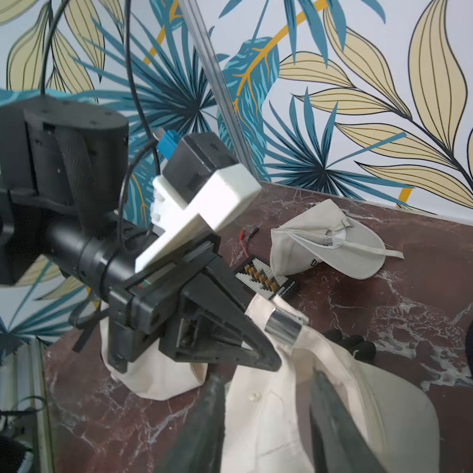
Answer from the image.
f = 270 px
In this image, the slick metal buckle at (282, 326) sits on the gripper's right.
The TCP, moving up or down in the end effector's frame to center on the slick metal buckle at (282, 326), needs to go 0.041 metres down.
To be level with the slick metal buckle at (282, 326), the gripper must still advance 0.068 metres.
